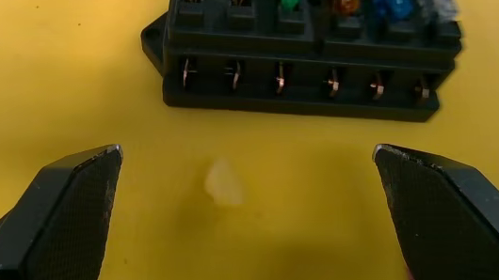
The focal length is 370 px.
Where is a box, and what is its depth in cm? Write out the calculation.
Position in the image: (303, 35)
Edge pixels: (147, 26), (461, 46)
Size in the image = √((461 − 147)² + (46 − 26)²) = 315 px
Real size ≈ 10.1 cm
Distance from the camera = focal length × real size ÷ size in the image = 370 × 10.1 ÷ 315 = 11.9 cm
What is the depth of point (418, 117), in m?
0.12
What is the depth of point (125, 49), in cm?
14.0
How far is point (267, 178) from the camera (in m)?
0.12
